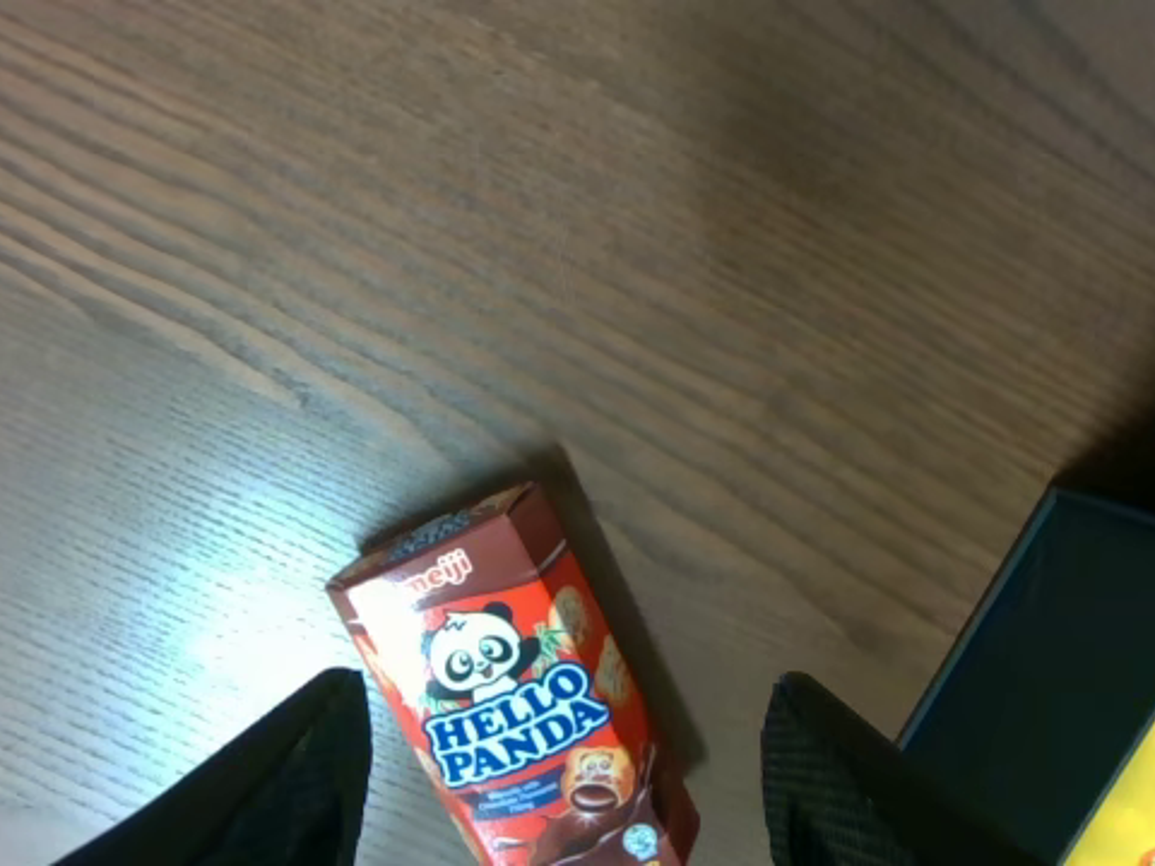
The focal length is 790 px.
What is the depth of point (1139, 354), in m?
0.29
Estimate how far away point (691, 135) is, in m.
0.27
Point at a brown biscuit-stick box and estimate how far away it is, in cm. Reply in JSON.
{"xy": [477, 629], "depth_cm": 24.6}
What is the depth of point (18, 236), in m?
0.26
